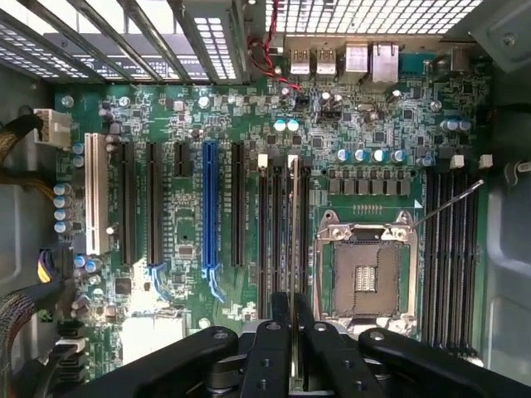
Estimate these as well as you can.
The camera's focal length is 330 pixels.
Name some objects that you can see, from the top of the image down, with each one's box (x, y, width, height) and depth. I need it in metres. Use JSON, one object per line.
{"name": "red wire", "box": [248, 0, 53, 90], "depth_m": 0.229}
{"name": "green motherboard", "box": [56, 54, 434, 325], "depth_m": 0.232}
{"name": "black cable bundle", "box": [0, 113, 54, 88], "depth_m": 0.175}

